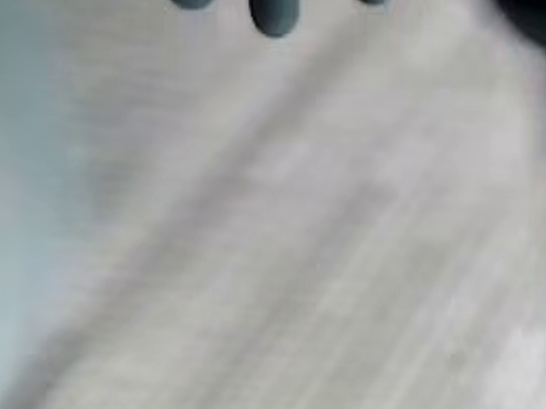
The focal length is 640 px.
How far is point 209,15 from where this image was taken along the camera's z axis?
23.89 inches

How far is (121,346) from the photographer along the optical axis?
0.581 m

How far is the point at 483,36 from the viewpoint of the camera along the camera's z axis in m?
0.760

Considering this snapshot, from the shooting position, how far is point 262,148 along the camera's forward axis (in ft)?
2.070

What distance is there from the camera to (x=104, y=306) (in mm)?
573

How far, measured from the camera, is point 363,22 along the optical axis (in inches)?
26.75

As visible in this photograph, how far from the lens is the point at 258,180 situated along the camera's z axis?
0.629 metres
